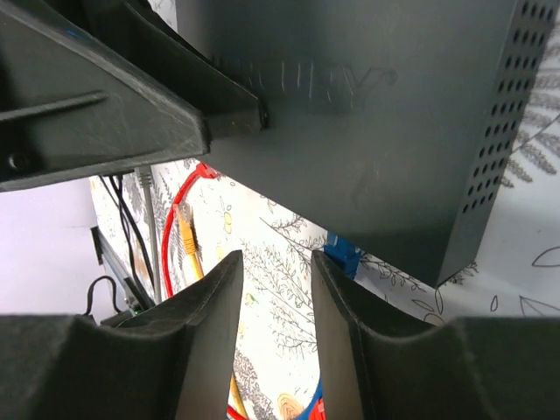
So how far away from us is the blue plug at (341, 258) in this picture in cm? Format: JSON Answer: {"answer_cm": 13.7}
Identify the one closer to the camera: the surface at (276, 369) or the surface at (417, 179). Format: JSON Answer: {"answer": "surface at (417, 179)"}
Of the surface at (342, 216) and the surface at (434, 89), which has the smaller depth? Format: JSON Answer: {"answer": "surface at (434, 89)"}
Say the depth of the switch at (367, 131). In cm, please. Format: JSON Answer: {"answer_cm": 9.9}
